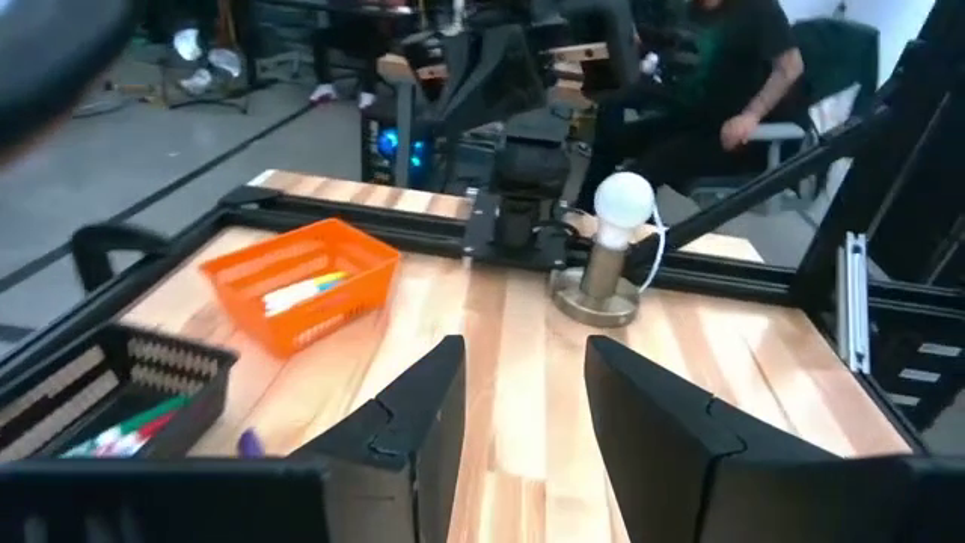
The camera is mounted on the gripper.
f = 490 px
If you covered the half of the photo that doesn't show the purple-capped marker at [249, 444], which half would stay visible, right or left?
left

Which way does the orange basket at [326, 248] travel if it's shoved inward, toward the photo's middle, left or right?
right

